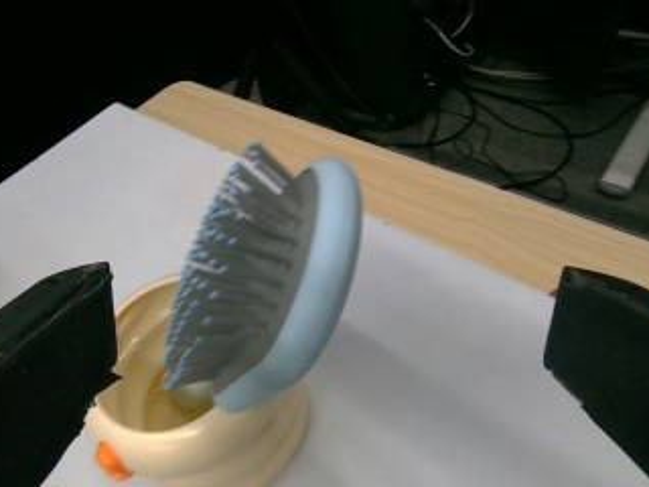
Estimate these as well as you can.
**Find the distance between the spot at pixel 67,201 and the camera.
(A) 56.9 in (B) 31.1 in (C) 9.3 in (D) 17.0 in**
D

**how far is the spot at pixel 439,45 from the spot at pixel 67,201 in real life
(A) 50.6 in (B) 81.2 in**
A

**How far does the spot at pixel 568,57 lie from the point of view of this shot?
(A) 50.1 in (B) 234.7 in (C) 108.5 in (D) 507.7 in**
A

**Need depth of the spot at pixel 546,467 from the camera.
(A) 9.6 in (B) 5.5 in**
A

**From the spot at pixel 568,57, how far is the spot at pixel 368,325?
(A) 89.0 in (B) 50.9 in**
B

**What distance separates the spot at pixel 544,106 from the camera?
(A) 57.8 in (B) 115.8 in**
A

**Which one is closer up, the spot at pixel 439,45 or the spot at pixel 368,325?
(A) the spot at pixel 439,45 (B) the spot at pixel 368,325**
B

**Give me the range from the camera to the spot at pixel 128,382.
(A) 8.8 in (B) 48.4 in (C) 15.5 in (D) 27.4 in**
A

